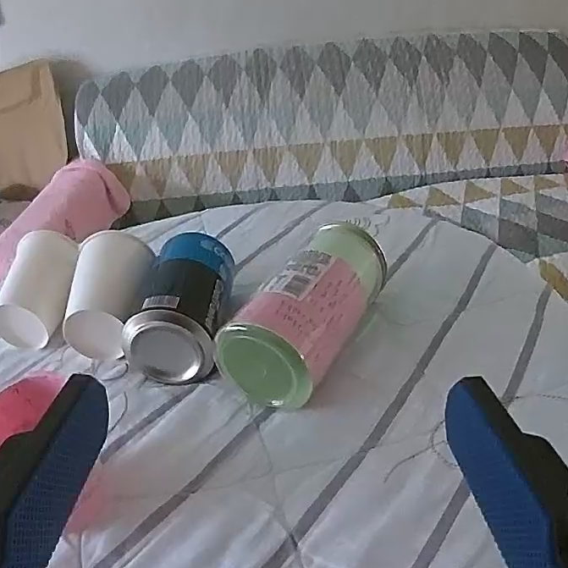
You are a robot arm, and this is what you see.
If a card slides sideways across the lens and the pink-green canister is still visible after the cup is hidden, which side did the card come from, right or left?
left
Suppose the cup gets bumped leftward in the photo. Does that move it toward the centre?
no
